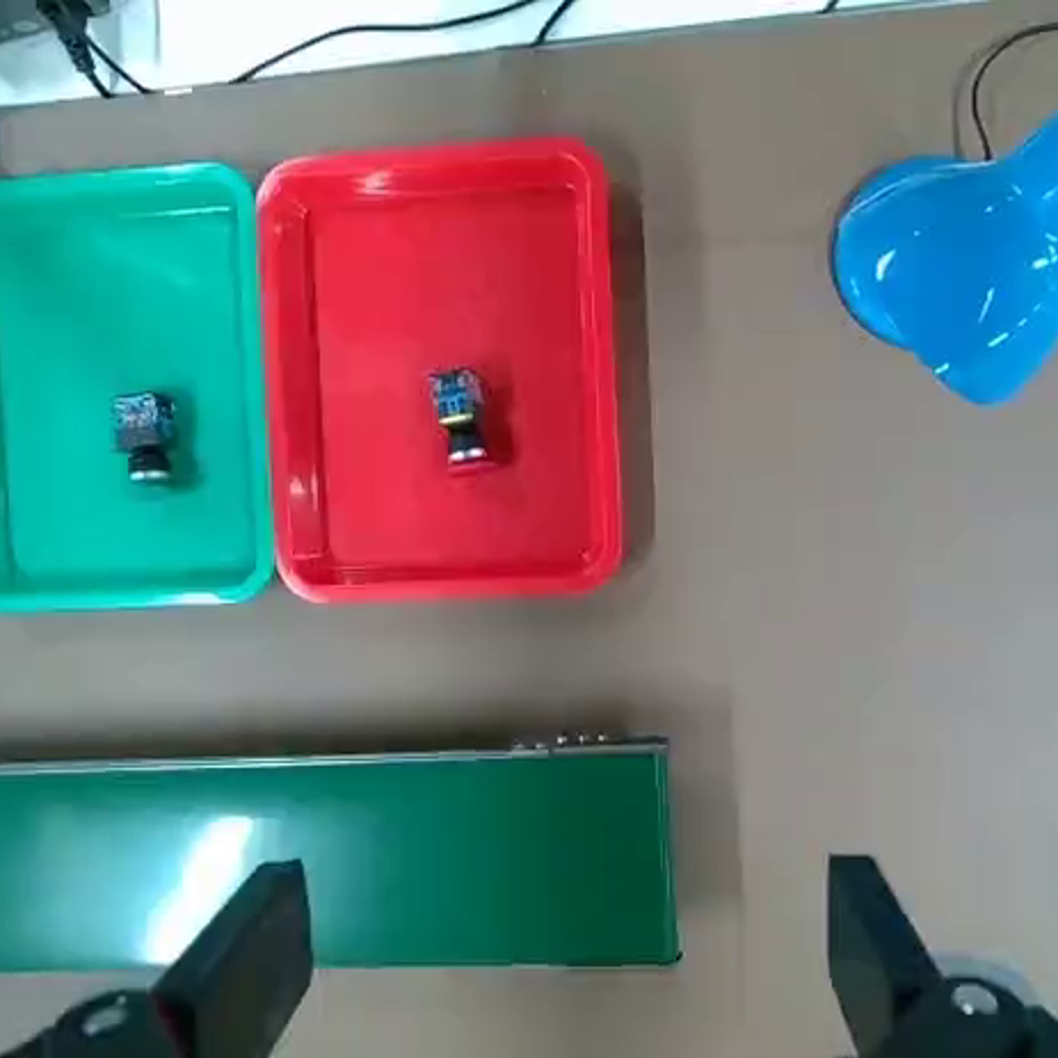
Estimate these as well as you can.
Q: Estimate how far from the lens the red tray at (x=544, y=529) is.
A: The estimated depth of the red tray at (x=544, y=529) from the camera is 0.677 m.
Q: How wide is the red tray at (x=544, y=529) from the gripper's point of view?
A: The true width of the red tray at (x=544, y=529) is 0.263 m.
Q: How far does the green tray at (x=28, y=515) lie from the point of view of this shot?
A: The estimated depth of the green tray at (x=28, y=515) from the camera is 0.711 m.
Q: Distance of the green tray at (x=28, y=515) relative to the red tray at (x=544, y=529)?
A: Straight-line distance, the red tray at (x=544, y=529) to the green tray at (x=28, y=515): 0.424 m.
